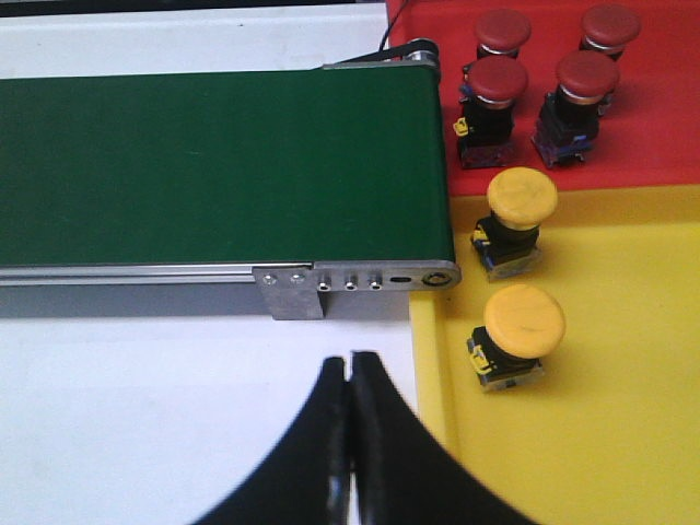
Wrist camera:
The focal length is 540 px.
**Which would the camera see as farther away: the yellow tray at (613, 461) or the spot at pixel (555, 247)?**
The spot at pixel (555, 247).

**Report the depth value at the spot at pixel (266, 358). Report lengths in cm. Roughly is fine. Write numbers in words.**
Thirty-four centimetres.

**Compute the depth of the spot at pixel (590, 98) in camera coordinates. Report lengths in cm. Roughly is fine. Write numbers in words.**
Thirty-four centimetres.

**Distance of the spot at pixel (608, 253) from camera < 17 centimetres? Yes or no?**
No.

**i need the depth for the spot at pixel (198, 418)
Report lengths in cm. Roughly is fine. Write numbers in words.**
Thirty-three centimetres.

